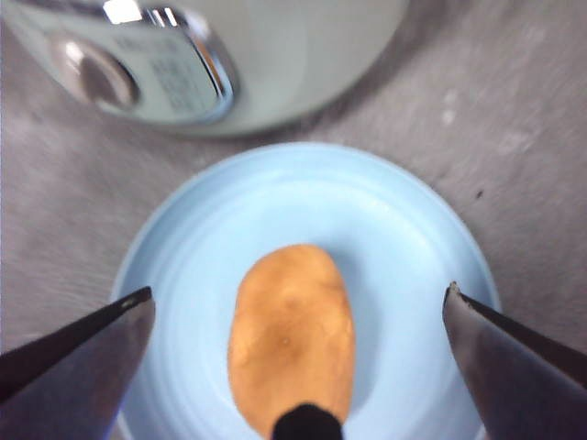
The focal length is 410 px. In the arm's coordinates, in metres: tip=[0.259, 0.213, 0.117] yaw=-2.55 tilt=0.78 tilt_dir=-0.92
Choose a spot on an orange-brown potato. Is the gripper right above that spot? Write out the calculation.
Orange-brown potato: at (292, 336)
Going straight down, the gripper lands at: (305, 323)
Offset right in the picture ≈ -0.005 m
Offset up in the picture ≈ -0.006 m
Picture right, in the arm's axes = (cos(yaw), sin(yaw)) = (cos(-2.55), sin(-2.55)) = (-0.830, -0.558)
Picture up, in the arm's axes = (-sin(yaw), cos(yaw)) = (0.558, -0.830)
Move = offset right × picture right + offset up × picture up = -0.005 × (-0.830, -0.558) + (-0.006) × (0.558, -0.830) = (0.001, 0.008) m
Goal = tip + move = (0.259, 0.213) + (0.001, 0.008) = (0.260, 0.221) m
Distance to move = √(0.001² + 0.008²) = 0.008 m
Lined up (within 0.02 m)? 0.008 < 0.02, so yes
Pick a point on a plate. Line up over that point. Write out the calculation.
Plate: at (398, 245)
Going straight down, the gripper lands at: (305, 323)
Offset right in the picture ≈ 0.052 m
Offset up in the picture ≈ 0.053 m
Picture right, in the arm's axes = (cos(yaw), sin(yaw)) = (cos(-2.55), sin(-2.55)) = (-0.830, -0.558)
Picture up, in the arm's axes = (-sin(yaw), cos(yaw)) = (0.558, -0.830)
Move = offset right × picture right + offset up × picture up = 0.052 × (-0.830, -0.558) + 0.053 × (0.558, -0.830) = (-0.014, -0.073) m
Goal = tip + move = (0.259, 0.213) + (-0.014, -0.073) = (0.245, 0.140) m
Distance to move = √((-0.014)² + (-0.073)²) = 0.074 m
Lined up already (within 0.02 m)? 0.074 ≥ 0.02, so no
